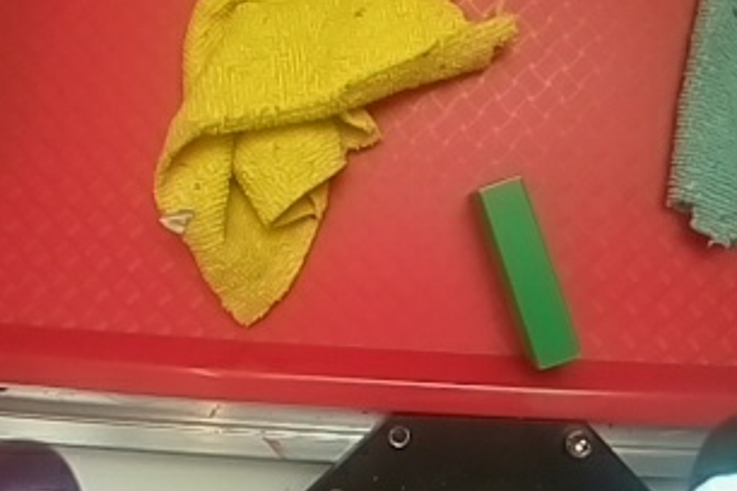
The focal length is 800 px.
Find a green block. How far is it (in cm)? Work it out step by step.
Pixel: (526, 270)
Edge pixels: (497, 184), (560, 366)
Apparent span = √((560 - 497)² + (366 - 184)²) = 193 px
True span ≈ 6.1 cm
Distance from the camera = focal length × true span / apparent span = 800 × 6.1 / 193 = 25.3 cm
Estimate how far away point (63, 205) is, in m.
0.292
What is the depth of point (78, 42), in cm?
29.6
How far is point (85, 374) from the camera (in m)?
0.277
